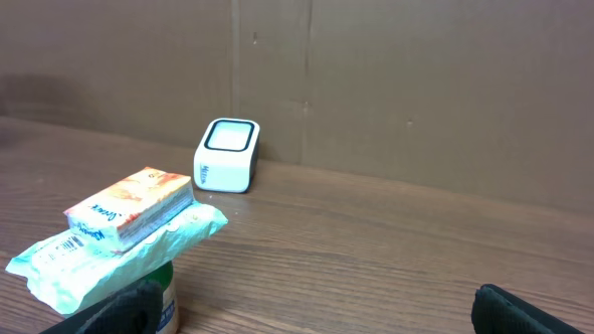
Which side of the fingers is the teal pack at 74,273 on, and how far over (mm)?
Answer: 155 left
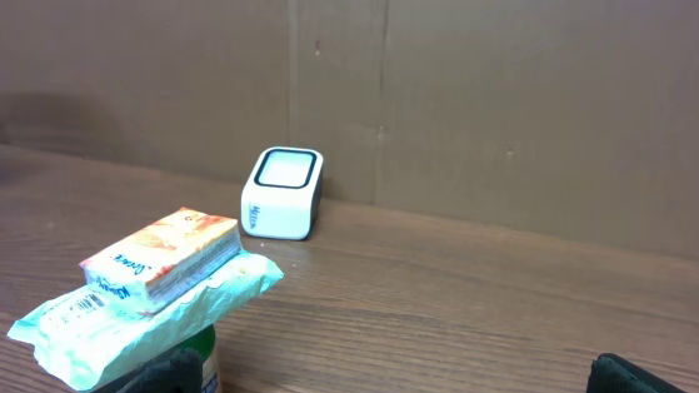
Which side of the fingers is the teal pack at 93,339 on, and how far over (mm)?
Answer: 155 left
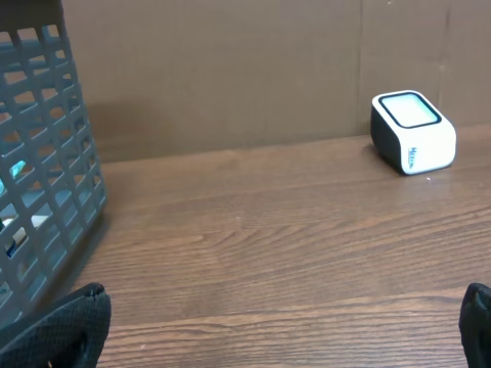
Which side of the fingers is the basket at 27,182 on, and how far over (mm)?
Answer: 206 left
